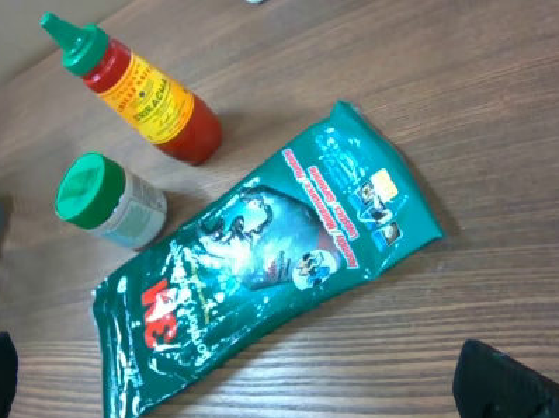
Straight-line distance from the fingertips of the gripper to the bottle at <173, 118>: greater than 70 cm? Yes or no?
No

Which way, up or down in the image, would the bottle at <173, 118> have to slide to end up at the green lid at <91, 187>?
Down

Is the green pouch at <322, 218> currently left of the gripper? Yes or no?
No

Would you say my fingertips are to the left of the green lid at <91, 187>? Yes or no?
No

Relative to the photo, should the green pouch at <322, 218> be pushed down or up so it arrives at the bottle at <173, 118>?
Up

